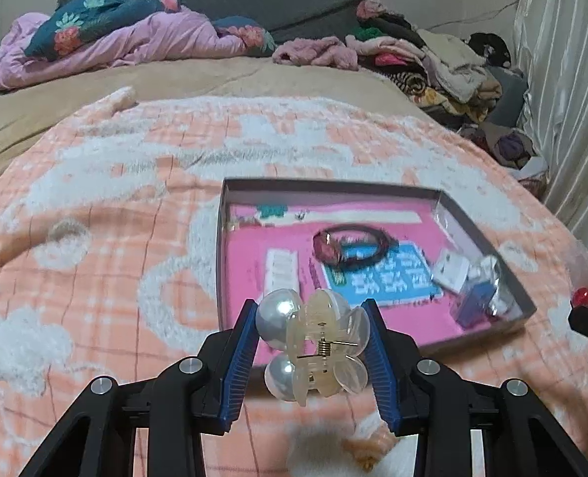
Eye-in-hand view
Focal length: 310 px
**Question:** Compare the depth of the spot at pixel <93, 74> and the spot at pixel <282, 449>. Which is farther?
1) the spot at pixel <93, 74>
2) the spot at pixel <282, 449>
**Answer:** 1)

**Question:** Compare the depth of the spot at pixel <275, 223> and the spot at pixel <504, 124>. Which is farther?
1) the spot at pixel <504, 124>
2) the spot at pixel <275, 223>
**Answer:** 1)

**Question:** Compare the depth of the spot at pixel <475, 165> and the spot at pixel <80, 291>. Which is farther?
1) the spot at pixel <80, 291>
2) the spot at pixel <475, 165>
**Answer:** 2)

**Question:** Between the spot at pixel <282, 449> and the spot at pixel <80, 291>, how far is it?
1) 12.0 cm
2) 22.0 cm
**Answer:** 2)

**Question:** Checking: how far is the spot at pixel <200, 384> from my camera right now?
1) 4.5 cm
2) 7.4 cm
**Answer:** 2)

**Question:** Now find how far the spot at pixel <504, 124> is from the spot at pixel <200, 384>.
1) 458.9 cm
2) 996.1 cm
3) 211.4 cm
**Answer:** 3)

